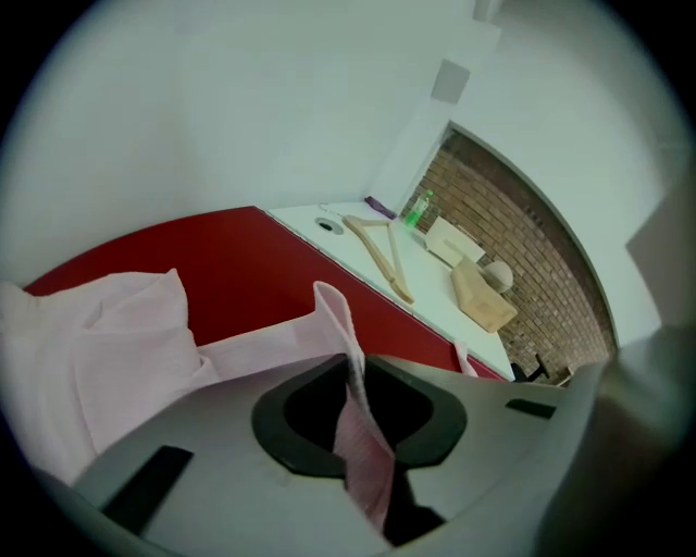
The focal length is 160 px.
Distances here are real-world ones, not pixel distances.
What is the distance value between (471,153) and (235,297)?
1288 mm

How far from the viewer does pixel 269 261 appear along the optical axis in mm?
179

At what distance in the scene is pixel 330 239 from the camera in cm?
28.6

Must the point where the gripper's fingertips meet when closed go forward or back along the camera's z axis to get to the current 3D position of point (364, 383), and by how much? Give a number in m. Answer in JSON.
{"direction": "back", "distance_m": 0.019}

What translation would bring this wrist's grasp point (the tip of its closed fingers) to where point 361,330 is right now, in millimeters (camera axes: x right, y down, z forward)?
(2, 4, 58)

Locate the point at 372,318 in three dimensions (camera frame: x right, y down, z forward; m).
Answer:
(0.024, 0.050, 0.191)

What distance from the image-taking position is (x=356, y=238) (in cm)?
34.4

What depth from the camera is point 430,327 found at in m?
0.229

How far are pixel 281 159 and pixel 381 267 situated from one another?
274 millimetres

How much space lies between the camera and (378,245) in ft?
1.224

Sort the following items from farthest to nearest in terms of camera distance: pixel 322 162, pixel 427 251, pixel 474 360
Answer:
pixel 427 251
pixel 322 162
pixel 474 360

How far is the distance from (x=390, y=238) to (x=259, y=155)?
366 mm

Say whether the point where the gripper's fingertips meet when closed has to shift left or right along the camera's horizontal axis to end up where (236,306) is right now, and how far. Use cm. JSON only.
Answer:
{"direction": "left", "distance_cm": 10.7}

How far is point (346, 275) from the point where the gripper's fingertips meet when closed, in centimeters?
13.2

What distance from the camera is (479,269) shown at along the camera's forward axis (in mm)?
344

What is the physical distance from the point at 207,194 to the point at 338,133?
32.9 cm

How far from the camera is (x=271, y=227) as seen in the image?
0.231m

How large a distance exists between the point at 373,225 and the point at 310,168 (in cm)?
24.0

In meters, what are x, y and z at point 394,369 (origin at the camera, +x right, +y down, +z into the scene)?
(0.022, 0.050, 0.079)

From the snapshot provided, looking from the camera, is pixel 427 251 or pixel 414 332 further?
pixel 427 251

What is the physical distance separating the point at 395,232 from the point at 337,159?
294mm

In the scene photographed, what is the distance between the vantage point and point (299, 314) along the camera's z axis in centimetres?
14.8

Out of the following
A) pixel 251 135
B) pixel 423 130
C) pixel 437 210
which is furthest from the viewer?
pixel 437 210

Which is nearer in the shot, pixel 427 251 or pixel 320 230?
pixel 320 230

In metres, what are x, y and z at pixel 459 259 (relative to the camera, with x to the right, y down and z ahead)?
(0.389, -0.060, 0.535)

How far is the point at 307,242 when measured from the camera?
25.1cm

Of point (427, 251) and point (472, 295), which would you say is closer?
point (472, 295)
